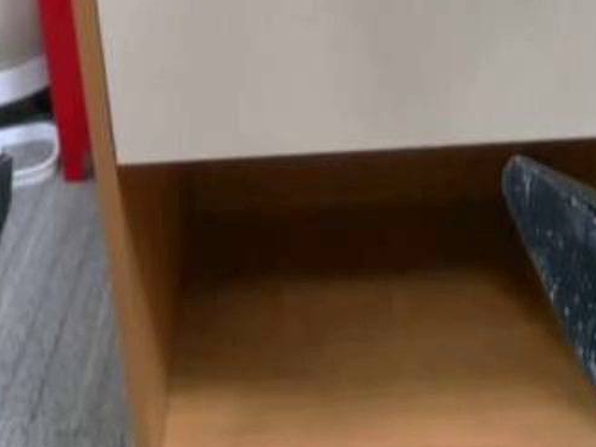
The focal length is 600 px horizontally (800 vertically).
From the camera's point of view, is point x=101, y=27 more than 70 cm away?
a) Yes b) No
b)
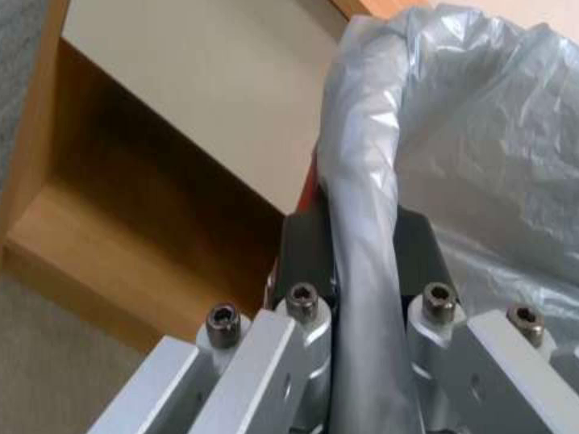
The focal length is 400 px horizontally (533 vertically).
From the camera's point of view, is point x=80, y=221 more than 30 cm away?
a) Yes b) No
a)
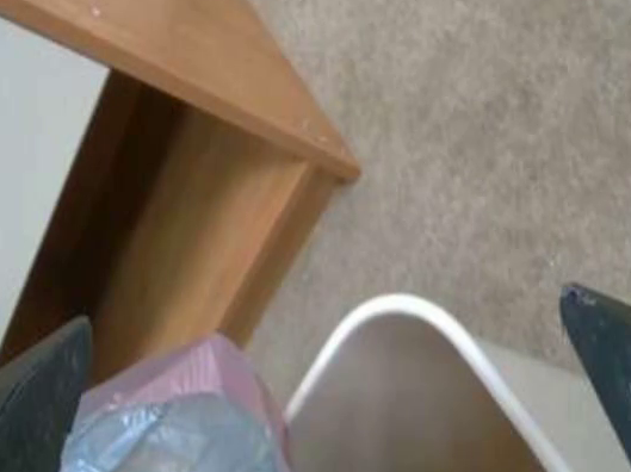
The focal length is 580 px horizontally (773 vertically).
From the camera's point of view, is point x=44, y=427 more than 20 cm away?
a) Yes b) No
b)
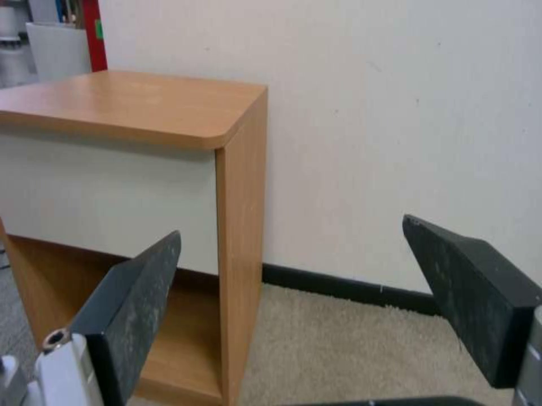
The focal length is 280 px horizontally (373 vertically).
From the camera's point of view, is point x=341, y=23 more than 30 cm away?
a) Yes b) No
a)
